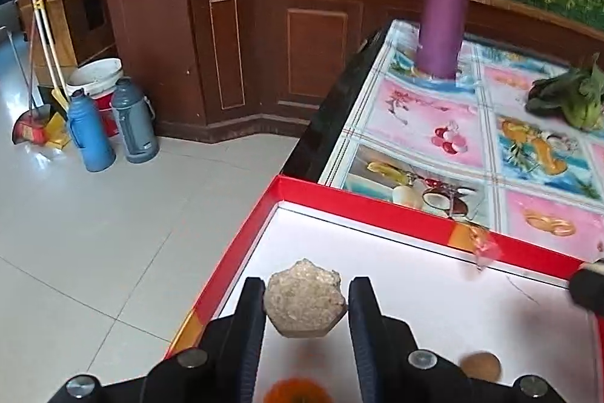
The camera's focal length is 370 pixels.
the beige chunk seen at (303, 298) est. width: 2.5 centimeters
